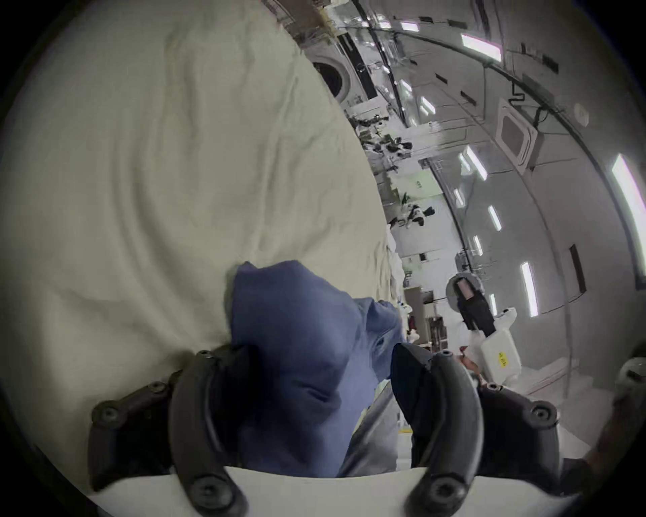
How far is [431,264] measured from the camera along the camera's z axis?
4.804m

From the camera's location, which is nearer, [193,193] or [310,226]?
[193,193]

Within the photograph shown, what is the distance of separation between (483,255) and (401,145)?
3.817 metres

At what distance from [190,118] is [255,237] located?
0.086 metres

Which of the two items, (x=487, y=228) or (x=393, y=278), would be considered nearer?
(x=393, y=278)

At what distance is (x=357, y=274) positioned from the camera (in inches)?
12.26

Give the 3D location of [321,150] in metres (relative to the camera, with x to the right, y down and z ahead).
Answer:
(-0.003, -0.167, 0.266)

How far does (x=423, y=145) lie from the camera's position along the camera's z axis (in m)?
5.474

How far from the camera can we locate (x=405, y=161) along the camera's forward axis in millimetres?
6137

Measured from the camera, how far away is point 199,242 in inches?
3.17

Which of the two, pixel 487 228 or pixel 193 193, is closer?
pixel 193 193

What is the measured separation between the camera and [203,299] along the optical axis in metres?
0.080

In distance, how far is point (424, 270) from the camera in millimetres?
4888

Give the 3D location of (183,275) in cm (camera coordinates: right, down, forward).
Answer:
(-6.3, 0.7, 7.1)

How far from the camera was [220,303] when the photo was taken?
3.54 inches

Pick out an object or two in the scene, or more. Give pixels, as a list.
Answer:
- blue shirt [297, 349]

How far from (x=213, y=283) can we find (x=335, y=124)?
0.504 metres

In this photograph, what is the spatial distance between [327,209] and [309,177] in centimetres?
5.0
